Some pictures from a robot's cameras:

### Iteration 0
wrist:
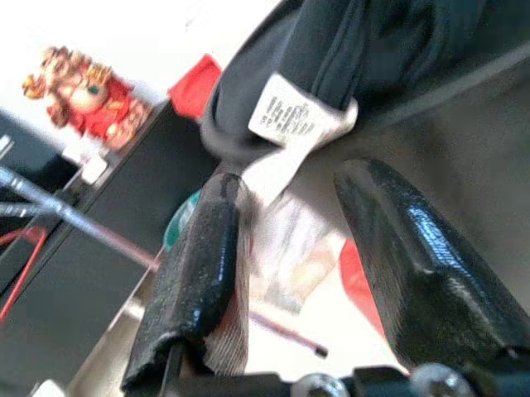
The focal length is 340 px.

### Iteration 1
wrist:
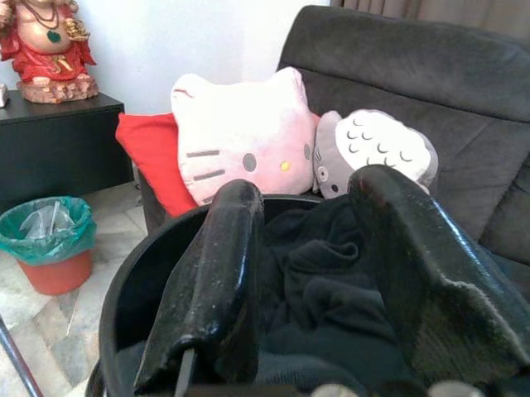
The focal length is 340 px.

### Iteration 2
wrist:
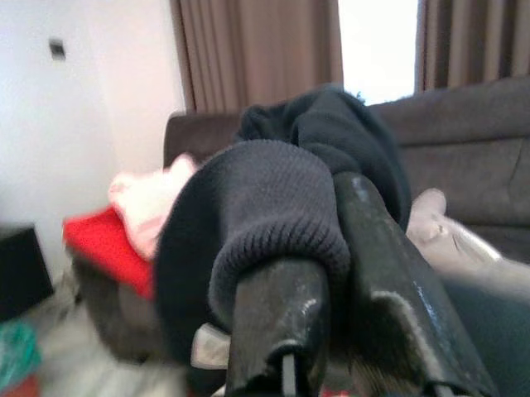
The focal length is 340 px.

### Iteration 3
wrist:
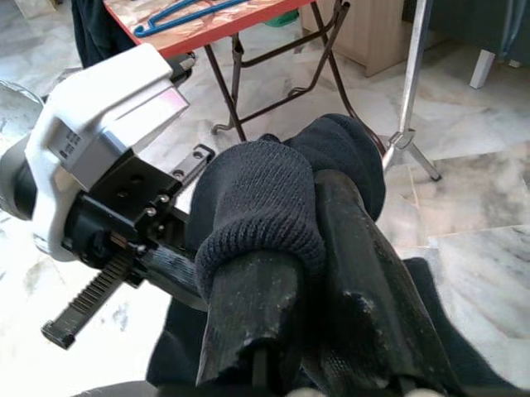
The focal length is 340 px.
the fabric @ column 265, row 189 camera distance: 66 mm
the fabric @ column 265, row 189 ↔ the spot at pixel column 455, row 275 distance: 962 mm
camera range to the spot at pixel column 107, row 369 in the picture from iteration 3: 910 mm
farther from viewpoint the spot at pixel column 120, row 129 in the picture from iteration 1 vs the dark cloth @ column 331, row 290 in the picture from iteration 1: the spot at pixel column 120, row 129 in the picture from iteration 1
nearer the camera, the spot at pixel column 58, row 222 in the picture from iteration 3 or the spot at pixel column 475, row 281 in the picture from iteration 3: the spot at pixel column 58, row 222 in the picture from iteration 3
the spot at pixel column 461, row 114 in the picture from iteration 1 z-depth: 863 mm
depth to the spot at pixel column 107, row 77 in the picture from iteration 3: 102 mm
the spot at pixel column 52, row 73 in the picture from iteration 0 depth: 1177 mm
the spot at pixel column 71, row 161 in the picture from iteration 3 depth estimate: 112 mm
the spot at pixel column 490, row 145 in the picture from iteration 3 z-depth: 1106 mm
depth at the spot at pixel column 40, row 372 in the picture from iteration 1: 880 mm
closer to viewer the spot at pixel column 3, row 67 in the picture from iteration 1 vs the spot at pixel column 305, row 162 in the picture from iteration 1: the spot at pixel column 305, row 162 in the picture from iteration 1
